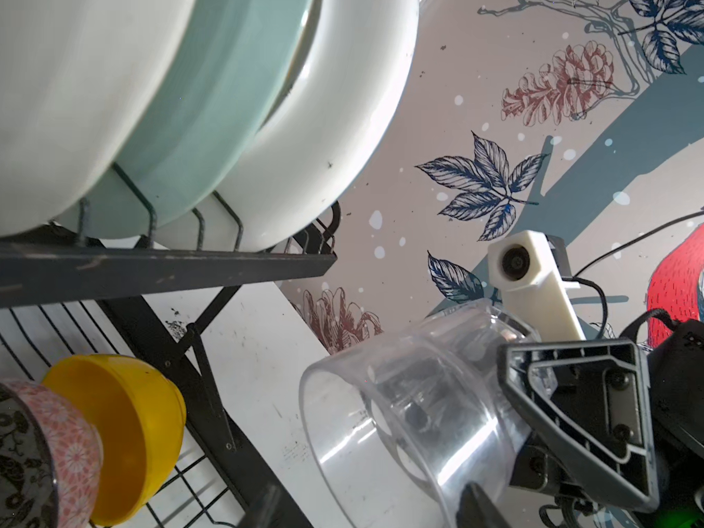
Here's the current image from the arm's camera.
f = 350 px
If we want the gripper farther from the yellow bowl at (130, 402), do we nudge it right or left?
=> right
Is the gripper to the left or right of the pink-patterned bowl at (71, 434) in the image?
=> right
